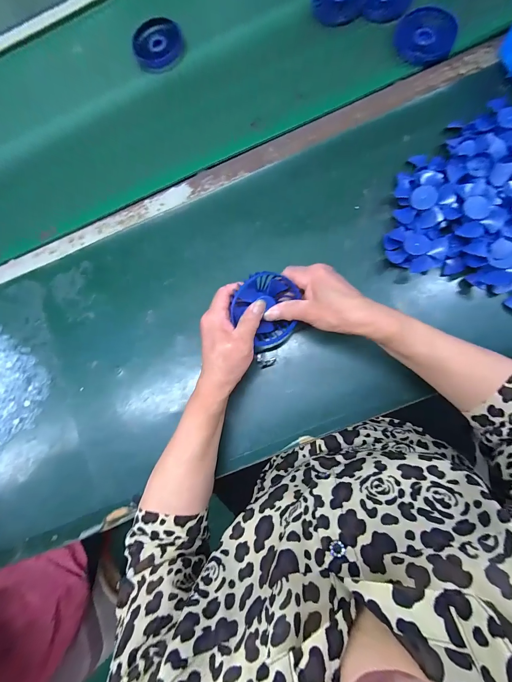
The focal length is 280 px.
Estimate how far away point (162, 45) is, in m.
0.480
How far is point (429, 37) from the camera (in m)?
0.422
